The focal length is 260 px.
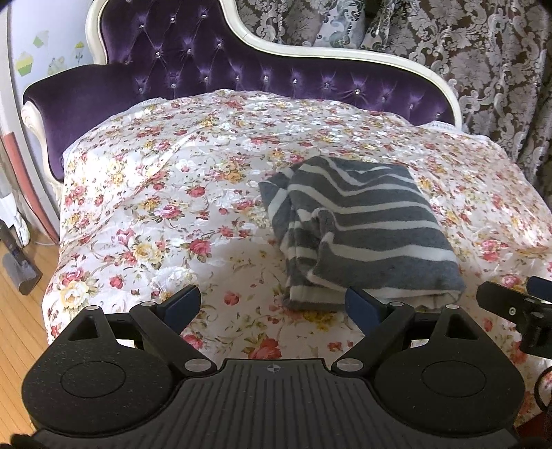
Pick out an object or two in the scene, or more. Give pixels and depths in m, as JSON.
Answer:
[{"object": "grey-and-white striped garment", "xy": [365, 227], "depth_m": 0.218}]

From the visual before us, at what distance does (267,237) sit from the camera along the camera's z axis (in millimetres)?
262

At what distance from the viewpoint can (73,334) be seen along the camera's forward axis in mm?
61

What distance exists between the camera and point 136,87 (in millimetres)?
617

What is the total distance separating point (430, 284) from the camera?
0.563 ft

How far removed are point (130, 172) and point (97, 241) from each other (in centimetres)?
22.2

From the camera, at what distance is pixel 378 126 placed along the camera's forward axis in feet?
1.85

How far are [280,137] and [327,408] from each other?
448 mm

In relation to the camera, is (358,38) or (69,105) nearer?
(69,105)

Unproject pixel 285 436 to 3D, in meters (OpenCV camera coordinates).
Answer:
(0.002, 0.039, 0.037)

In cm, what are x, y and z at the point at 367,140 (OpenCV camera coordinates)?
(19.6, -18.9, 48.7)

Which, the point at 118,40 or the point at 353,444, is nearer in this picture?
the point at 353,444

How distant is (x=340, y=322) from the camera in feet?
0.64

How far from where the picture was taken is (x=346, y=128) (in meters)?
0.52

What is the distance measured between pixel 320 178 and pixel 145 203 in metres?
0.21

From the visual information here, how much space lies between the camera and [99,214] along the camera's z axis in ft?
1.21

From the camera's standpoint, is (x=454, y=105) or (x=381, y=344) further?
(x=454, y=105)

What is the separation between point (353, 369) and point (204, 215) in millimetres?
251
